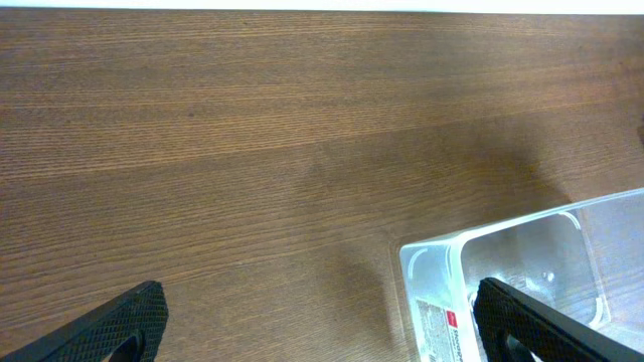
- Distance from the spot at pixel (124,34) to the container @ (523,272)?
A: 73.2 centimetres B: 49.8 centimetres
- B
- Distance from the spot at pixel (150,317) to the spot at pixel (123,332)?
- 1.2 centimetres
- Distance from the spot at pixel (572,301) to the spot at pixel (106,99)?
A: 307.8 centimetres B: 99.5 centimetres C: 56.6 centimetres D: 175.0 centimetres
- C
